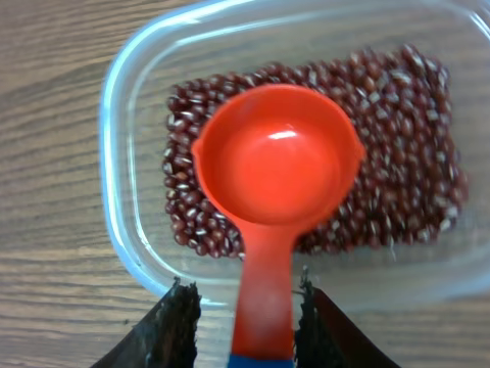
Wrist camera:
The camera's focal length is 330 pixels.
The bowl located at [223, 36] lies roughly 16.5 cm from the fingertips.
